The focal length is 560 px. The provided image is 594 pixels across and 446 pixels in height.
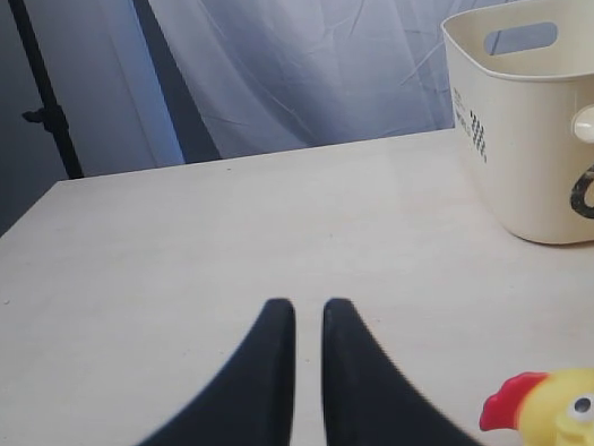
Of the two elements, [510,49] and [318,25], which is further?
[318,25]

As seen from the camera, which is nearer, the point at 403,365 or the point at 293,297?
the point at 403,365

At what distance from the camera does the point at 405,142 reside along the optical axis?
2.176 feet

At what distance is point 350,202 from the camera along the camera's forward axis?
56.4 cm

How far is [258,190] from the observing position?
2.050 feet

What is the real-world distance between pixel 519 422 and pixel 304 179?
1.304 feet

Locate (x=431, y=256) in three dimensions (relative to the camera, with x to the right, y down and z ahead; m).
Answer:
(0.112, 0.027, 0.463)

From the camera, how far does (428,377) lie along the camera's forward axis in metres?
0.358

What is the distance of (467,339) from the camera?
0.379 metres

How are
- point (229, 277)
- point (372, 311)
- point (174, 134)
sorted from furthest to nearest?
point (174, 134) > point (229, 277) > point (372, 311)

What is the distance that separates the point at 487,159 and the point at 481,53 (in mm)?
179

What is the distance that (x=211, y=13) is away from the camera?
845mm

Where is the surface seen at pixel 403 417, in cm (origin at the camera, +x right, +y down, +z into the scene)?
(1.4, 2.5, 7.5)

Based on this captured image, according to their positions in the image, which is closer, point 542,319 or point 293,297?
point 542,319

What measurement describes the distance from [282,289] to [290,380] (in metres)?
0.360

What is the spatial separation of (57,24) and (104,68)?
0.336ft

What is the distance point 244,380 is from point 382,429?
22 millimetres

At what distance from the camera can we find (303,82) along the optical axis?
86.5 centimetres

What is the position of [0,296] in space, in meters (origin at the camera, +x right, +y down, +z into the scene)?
(-0.278, 0.068, 0.537)

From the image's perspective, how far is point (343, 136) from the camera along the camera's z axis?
0.908 meters

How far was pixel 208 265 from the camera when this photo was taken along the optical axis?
1.687 feet

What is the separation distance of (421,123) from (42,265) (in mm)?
552

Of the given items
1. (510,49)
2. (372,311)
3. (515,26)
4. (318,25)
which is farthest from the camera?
(318,25)
